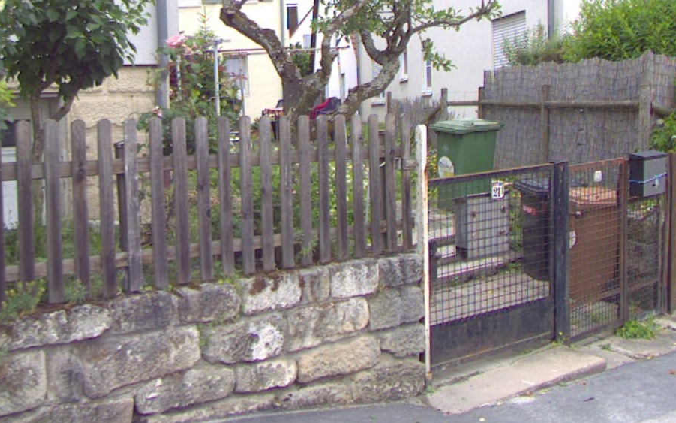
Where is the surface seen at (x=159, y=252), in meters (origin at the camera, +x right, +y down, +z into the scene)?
(-0.88, 0.20, 3.58)

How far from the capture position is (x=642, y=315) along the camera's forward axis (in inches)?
258

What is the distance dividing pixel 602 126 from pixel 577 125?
1.34 ft

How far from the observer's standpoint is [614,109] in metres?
7.78

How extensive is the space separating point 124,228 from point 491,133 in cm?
782

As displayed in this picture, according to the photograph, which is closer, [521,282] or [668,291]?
[668,291]

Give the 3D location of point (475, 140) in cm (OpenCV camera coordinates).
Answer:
(155, -81, 906)

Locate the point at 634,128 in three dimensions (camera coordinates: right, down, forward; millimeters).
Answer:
(2626, -751, 7354)

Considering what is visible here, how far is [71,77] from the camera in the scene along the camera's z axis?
4.75 meters

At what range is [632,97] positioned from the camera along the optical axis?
7408 millimetres

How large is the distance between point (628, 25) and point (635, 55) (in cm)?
118

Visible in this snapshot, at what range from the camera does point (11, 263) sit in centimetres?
352

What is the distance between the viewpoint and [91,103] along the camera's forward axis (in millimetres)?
6434

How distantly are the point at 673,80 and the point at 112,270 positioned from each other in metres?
6.00

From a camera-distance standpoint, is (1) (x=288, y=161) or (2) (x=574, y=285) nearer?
(1) (x=288, y=161)

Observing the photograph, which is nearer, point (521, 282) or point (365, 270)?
point (365, 270)

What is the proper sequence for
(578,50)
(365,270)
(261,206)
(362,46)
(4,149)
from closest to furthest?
1. (4,149)
2. (261,206)
3. (365,270)
4. (362,46)
5. (578,50)

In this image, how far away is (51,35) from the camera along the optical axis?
4496mm

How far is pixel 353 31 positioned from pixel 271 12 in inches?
540

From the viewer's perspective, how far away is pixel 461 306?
6.52m

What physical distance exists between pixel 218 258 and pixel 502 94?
723 centimetres

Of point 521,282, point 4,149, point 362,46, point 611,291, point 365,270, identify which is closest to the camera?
point 4,149

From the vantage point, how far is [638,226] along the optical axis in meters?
6.78
